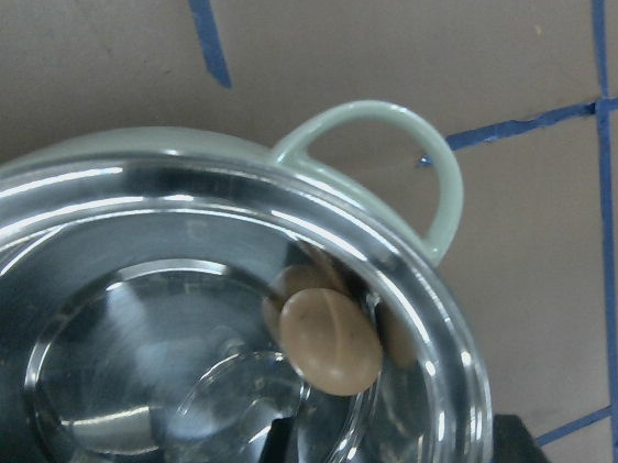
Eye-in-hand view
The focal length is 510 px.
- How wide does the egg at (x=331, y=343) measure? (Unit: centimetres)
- About 4.4 centimetres.
